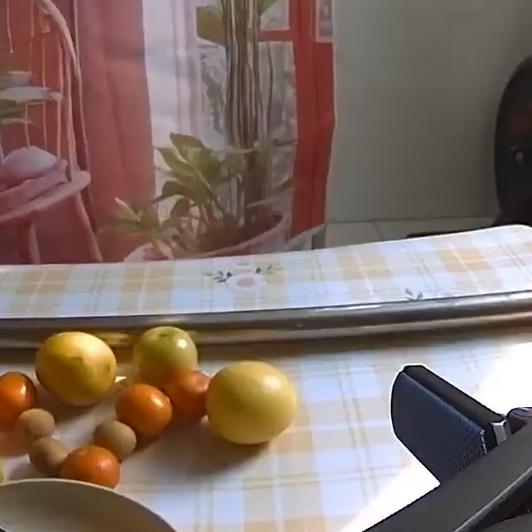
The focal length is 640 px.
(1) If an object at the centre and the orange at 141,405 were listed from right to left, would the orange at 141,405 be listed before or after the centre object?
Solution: After.
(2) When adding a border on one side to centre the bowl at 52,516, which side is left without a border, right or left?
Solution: Right.
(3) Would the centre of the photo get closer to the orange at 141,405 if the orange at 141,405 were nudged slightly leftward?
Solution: No.
